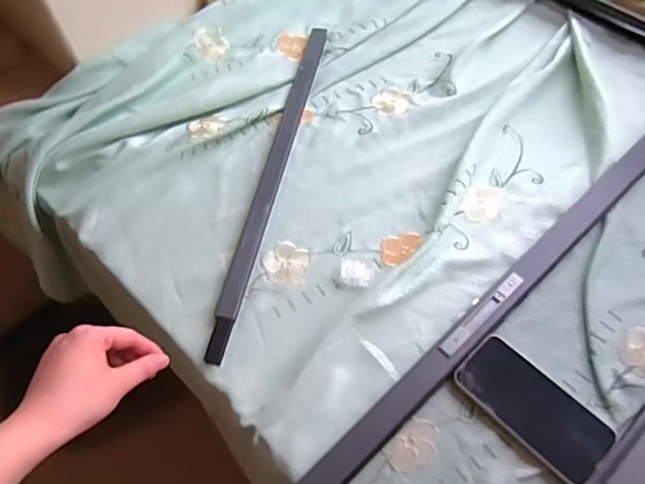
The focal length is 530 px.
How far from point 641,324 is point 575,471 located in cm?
19.5

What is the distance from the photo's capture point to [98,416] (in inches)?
17.97

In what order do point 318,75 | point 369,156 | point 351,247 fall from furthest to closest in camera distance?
1. point 318,75
2. point 369,156
3. point 351,247

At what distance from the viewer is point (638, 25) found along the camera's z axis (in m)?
0.845

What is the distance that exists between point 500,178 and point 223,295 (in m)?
0.406

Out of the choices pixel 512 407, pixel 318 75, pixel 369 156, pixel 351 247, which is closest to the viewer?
pixel 512 407

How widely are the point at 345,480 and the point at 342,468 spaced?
0.011 meters

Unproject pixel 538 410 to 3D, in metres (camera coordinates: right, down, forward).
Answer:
(0.231, 0.180, 0.568)

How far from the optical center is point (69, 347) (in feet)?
1.520

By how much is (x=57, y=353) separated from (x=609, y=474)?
1.741 feet

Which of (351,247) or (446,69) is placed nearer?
(351,247)

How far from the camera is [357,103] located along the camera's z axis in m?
0.818

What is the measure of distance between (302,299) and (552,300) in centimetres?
30.0

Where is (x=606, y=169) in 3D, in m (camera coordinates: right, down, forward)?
(0.385, -0.098, 0.719)

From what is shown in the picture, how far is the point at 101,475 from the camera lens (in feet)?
3.052

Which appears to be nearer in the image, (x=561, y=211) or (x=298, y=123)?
(x=561, y=211)

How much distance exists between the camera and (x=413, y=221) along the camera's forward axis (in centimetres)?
70.6

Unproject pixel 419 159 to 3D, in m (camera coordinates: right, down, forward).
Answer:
(0.139, -0.118, 0.760)

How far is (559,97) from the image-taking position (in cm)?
79.5

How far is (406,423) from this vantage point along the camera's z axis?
574 millimetres

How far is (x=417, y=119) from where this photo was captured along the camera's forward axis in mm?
796

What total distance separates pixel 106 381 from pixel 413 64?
0.655 m

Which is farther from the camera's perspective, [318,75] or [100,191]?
[318,75]
